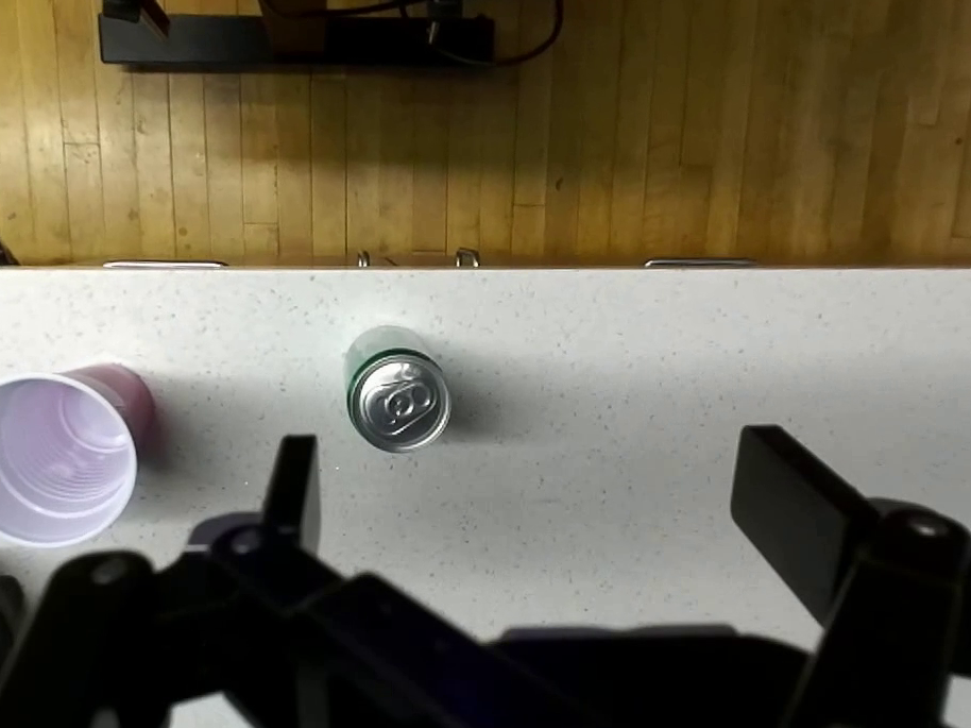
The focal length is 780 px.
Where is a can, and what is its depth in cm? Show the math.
Position in the image: (396, 378)
Endpoints: (347, 393), (446, 385)
Apparent size = sqrt((446 - 347)^2 + (393 - 385)^2) = 99 px
Physical size: about 5.3 cm
Depth = focal length * physical size / apparent size = 780 * 5.3 / 99 = 41.8 cm
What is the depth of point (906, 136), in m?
1.442
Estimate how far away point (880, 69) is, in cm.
141.5
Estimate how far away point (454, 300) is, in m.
0.506
